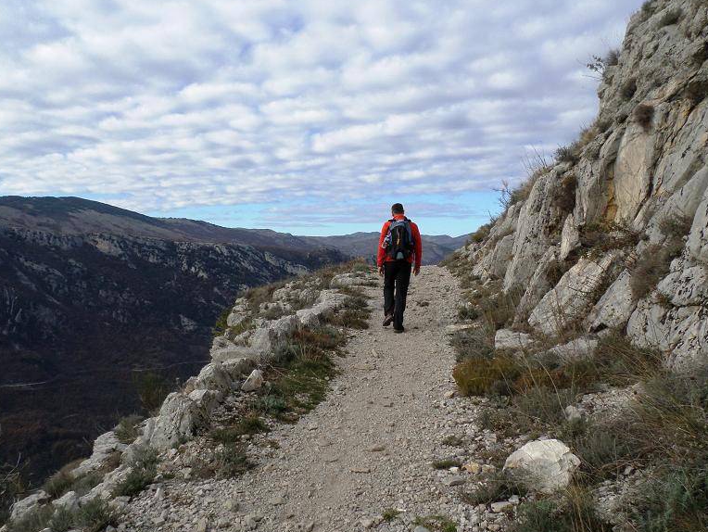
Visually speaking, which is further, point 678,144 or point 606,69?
point 606,69

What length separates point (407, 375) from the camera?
8124 millimetres

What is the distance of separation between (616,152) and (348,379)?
23.9 ft

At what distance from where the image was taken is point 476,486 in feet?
14.0

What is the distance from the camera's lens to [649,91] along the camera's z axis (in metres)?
9.51

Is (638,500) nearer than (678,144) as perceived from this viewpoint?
Yes

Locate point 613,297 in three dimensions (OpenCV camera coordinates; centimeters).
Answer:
(395, 47, 693)

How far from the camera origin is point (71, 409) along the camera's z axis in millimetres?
49216

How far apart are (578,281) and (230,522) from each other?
269 inches

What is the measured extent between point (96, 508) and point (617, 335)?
6523 millimetres

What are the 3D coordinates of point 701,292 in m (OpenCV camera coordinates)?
(3.93, 0.29, 5.17)

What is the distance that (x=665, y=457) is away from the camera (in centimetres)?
363

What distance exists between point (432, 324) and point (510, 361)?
14.6ft

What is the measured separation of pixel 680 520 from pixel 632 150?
26.0 feet

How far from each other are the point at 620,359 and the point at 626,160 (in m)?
5.18

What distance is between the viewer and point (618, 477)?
12.1 feet

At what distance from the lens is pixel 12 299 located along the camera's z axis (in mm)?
71817

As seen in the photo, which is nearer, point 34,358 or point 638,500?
point 638,500

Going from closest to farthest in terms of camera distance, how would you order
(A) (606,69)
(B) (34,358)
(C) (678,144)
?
(C) (678,144)
(A) (606,69)
(B) (34,358)

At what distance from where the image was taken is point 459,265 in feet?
69.6

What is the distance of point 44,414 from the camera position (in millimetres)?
45785

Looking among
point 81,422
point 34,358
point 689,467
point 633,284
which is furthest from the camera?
point 34,358

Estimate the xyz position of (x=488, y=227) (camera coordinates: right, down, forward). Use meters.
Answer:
(6.87, -1.97, 23.04)
